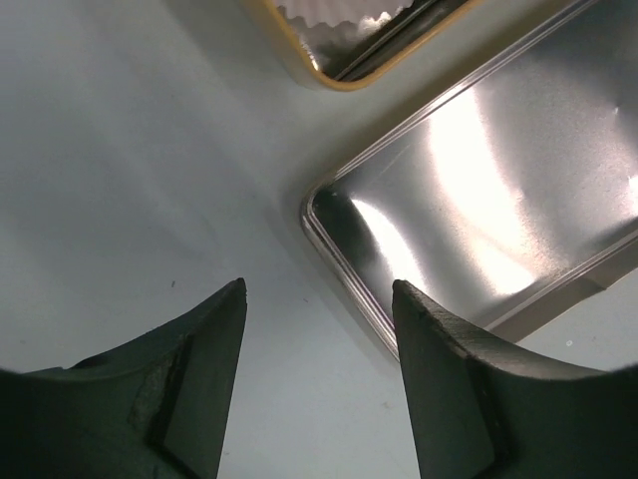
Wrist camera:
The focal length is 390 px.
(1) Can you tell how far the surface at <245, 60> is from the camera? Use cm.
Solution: Its depth is about 13.5 centimetres.
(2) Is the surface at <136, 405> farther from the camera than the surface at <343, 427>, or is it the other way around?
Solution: The surface at <343, 427> lies farther out.
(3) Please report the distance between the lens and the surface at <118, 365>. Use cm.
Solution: It's 7.1 centimetres away.
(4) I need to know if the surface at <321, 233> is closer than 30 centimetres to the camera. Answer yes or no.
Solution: yes
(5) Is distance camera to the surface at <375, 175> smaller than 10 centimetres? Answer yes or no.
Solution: no
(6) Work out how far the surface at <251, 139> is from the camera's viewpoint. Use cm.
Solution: Its depth is about 14.5 centimetres.
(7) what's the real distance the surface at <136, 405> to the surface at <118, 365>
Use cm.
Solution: Roughly 1.2 centimetres.
